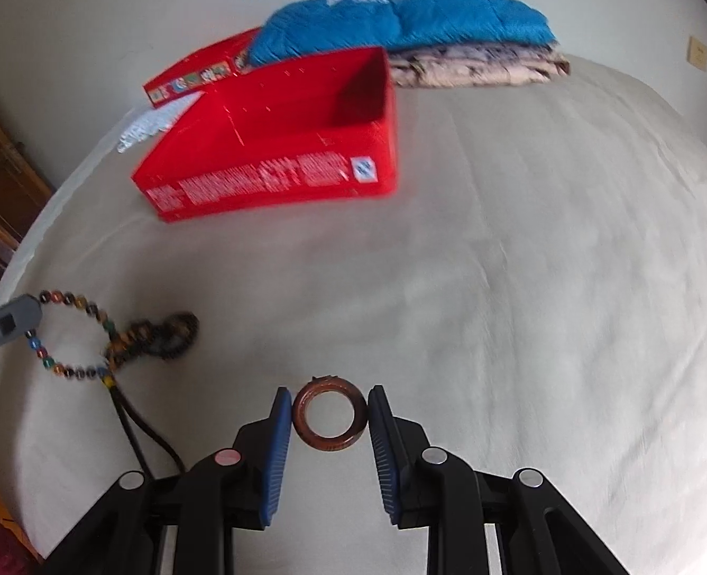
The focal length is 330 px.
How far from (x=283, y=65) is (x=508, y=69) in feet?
1.01

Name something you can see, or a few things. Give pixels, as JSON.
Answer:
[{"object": "brown ring", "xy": [330, 416]}]

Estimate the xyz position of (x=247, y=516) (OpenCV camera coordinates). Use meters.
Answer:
(-0.023, 0.052, 0.057)

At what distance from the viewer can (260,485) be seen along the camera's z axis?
0.215ft

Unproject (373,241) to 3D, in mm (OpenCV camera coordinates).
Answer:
(15, -34, 236)

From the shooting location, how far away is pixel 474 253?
21.6 cm

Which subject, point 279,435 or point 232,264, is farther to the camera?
point 232,264

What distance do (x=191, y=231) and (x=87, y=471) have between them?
243 mm

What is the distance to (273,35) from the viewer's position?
0.40 meters

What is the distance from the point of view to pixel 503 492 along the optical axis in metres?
0.06

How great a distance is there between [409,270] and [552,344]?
106 mm

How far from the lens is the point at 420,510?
2.44 inches

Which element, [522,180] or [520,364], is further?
[522,180]

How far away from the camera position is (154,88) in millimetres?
490

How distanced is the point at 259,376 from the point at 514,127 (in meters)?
0.35

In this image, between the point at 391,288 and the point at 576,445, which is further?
the point at 391,288

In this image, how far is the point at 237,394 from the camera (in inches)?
7.37

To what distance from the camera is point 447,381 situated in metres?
0.17
